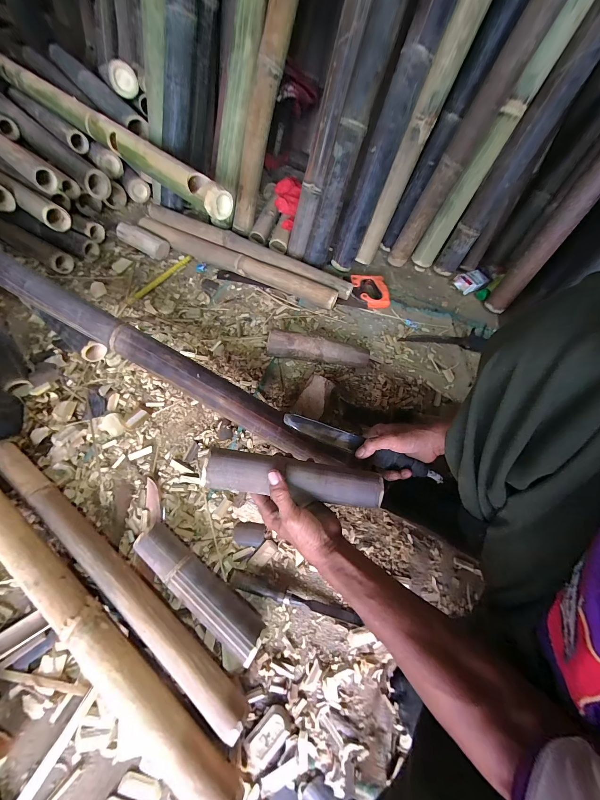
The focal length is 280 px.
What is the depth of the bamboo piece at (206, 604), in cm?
48.2
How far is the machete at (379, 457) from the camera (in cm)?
49.3
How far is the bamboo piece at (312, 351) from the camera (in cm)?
71.4
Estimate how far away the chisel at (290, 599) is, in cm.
49.6
